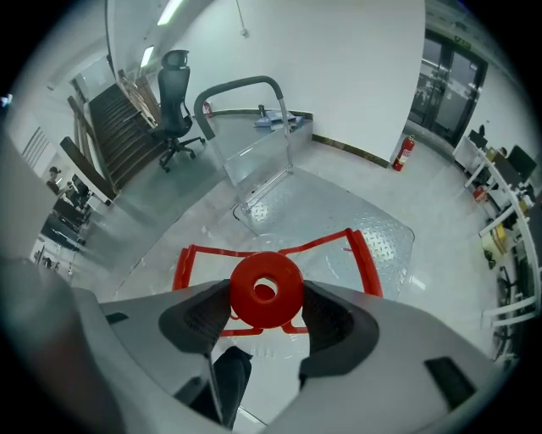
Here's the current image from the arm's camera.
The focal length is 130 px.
Of the two, the surface at (327, 179) and the surface at (191, 227), the one nearest the camera is the surface at (191, 227).
From the surface at (327, 179) to the surface at (295, 197) it is 539 millimeters.
Measured in 3D, the distance from the surface at (160, 236) to the surface at (195, 192) is 380 millimeters.
The distance from the surface at (169, 161) to the surface at (191, 227) is 1115 millimeters.
